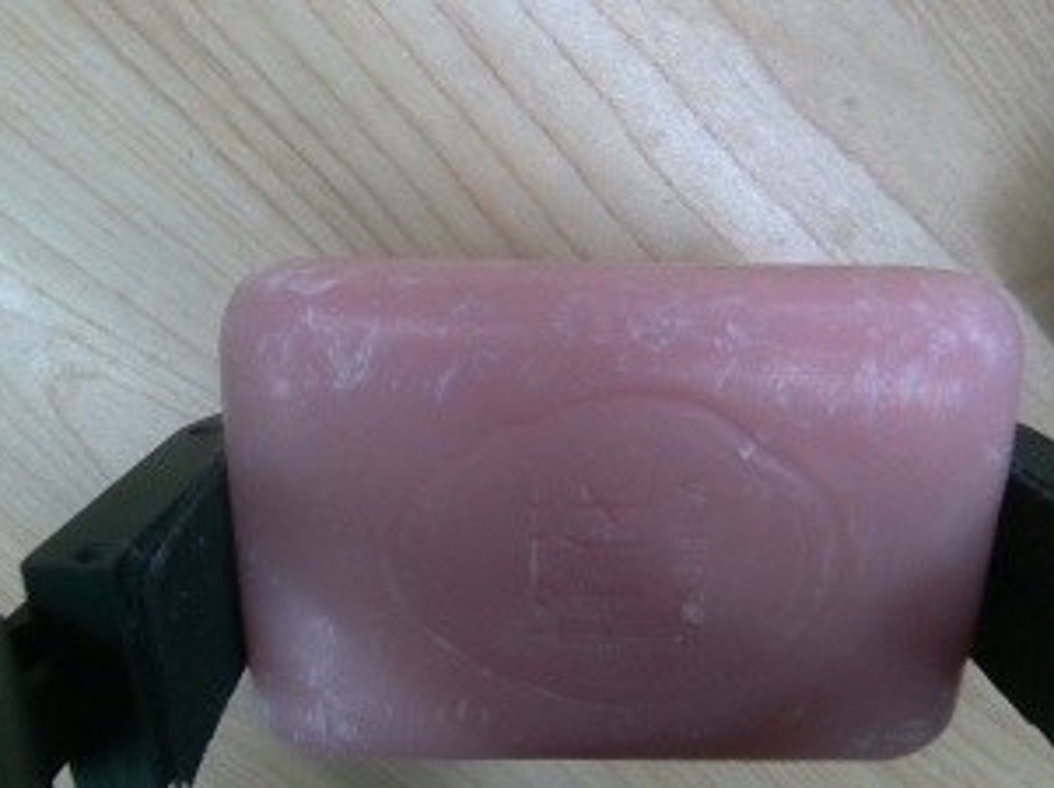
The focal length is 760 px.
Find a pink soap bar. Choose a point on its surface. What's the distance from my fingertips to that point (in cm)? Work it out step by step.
Where the fingertips would meet: at (611, 478), depth ~ 11.2 cm
Pink soap bar: at (618, 485), depth ~ 6.6 cm
Forward = object depth - fingertip depth = 6.6 - 11.2 = -4.6 cm
Right of the fingertips ~ -0.3 cm
Down from the fingertips ~ -0.3 cm
Distance = sqrt(forward**2 + right**2 + down**2) = sqrt((-4.6)**2 + (-0.3)**2 + (-0.3)**2) = 4.6 cm
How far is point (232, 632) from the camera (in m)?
0.076
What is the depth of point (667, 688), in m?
0.072
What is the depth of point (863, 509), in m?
0.068
